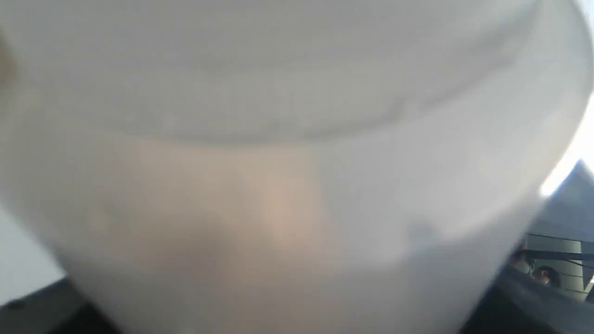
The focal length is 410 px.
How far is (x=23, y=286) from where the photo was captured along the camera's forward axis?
0.781 feet

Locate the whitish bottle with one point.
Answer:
[278,185]
